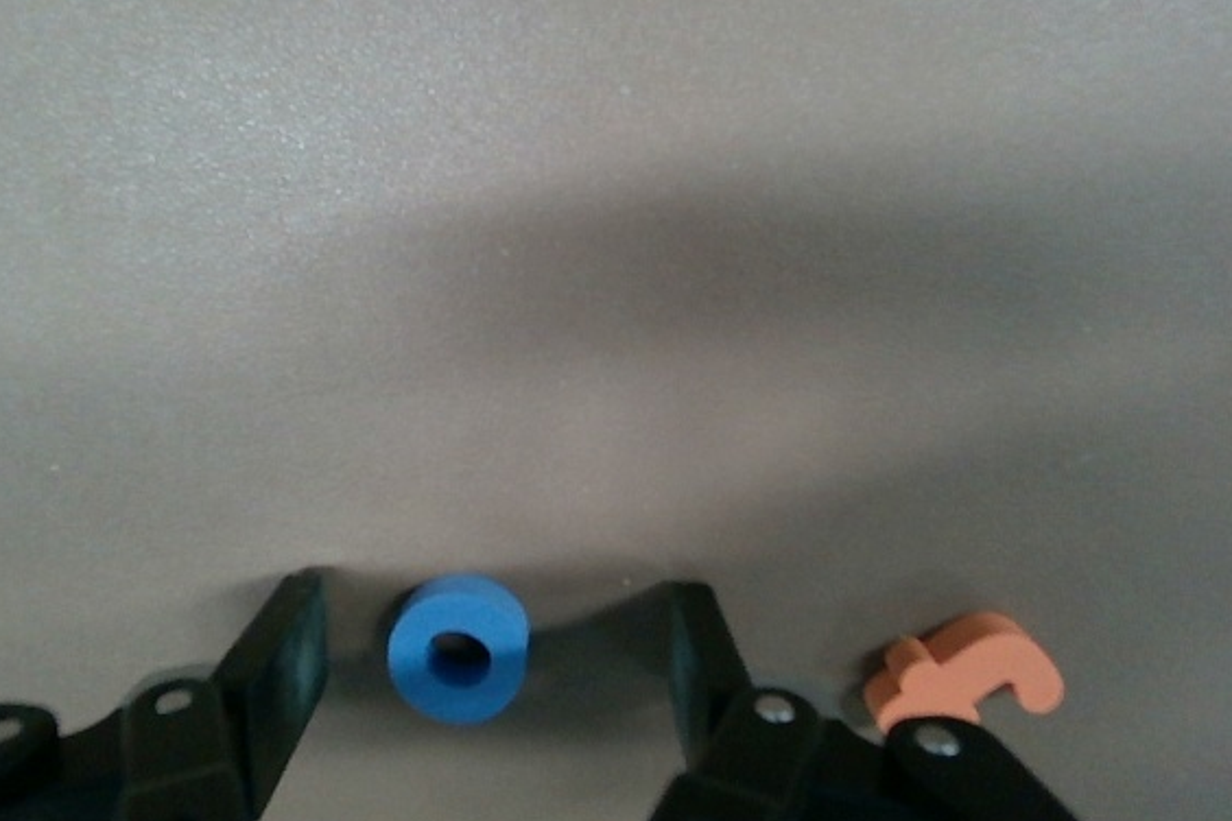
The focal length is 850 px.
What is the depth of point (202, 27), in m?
0.140
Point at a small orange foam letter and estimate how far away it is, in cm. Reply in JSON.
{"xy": [979, 656], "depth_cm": 14.2}
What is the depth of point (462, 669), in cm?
15.2
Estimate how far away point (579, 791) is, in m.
0.158
